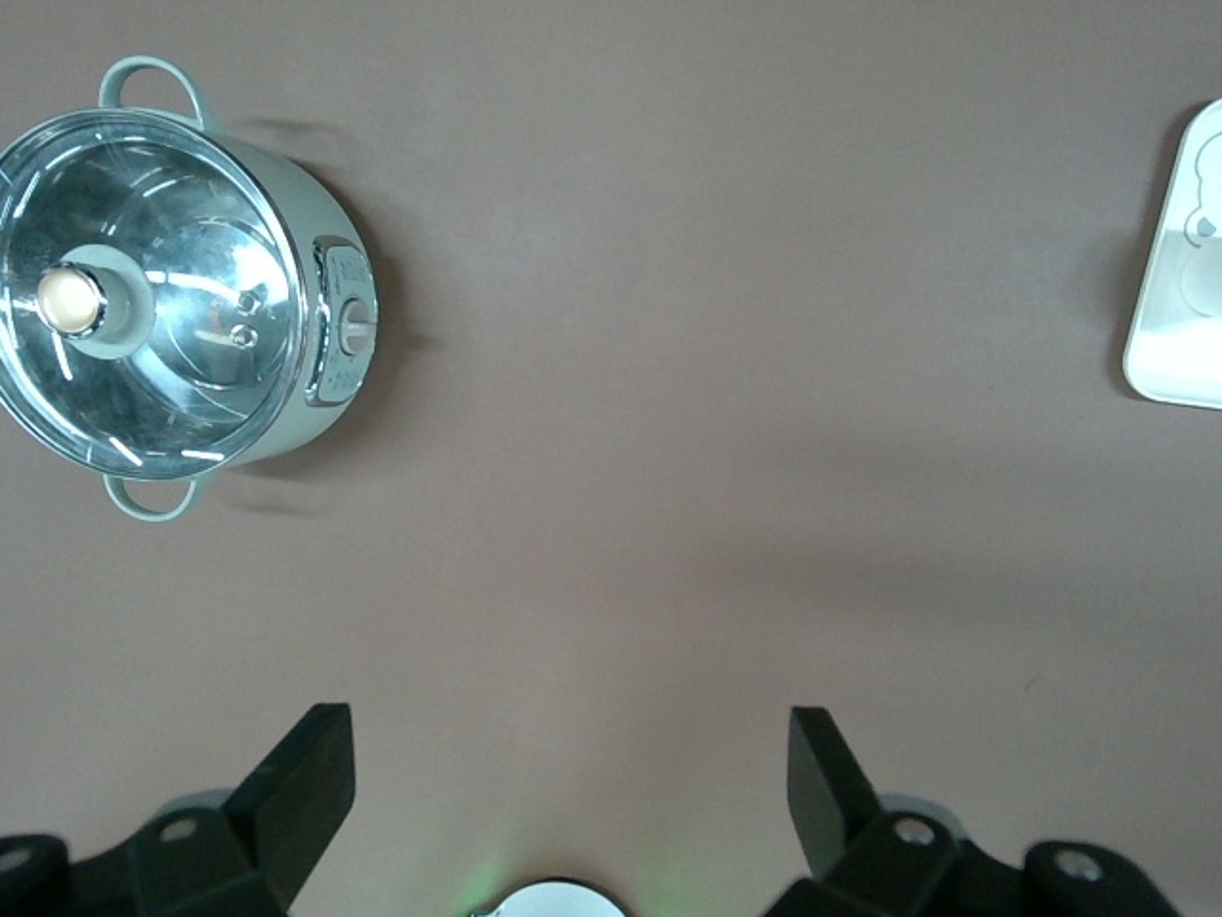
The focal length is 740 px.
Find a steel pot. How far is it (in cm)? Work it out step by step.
Position in the image: (188, 300)
Edge pixels: (40, 441), (277, 156)
Span in pixels = √((277 - 40)² + (441 - 156)²) = 371 px
True span ≈ 25.6 cm
Distance from the camera = focal length × true span / span in pixels = 740 × 25.6 / 371 = 51.1 cm
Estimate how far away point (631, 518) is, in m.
0.628
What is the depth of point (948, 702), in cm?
63.6
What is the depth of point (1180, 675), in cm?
61.5
